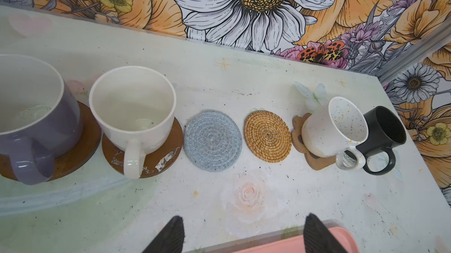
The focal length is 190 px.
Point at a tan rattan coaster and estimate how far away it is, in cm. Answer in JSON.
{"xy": [267, 136], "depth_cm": 38.0}
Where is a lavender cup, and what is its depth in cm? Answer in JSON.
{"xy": [39, 99], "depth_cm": 24.2}
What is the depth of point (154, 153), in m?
0.28
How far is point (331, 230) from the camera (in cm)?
33.5
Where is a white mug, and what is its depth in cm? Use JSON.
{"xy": [335, 128], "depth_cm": 32.2}
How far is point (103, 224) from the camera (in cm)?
23.5
